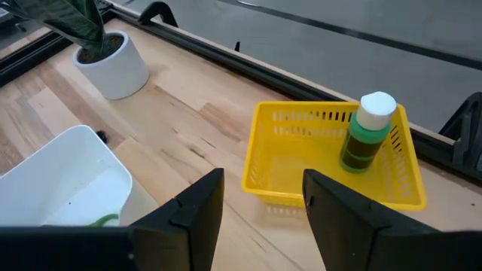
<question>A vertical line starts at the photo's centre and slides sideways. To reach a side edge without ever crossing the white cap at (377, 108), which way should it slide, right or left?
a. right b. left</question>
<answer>b</answer>
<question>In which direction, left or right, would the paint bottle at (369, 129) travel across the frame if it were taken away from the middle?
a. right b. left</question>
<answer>a</answer>
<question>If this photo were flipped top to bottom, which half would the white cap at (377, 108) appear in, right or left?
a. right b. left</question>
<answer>a</answer>
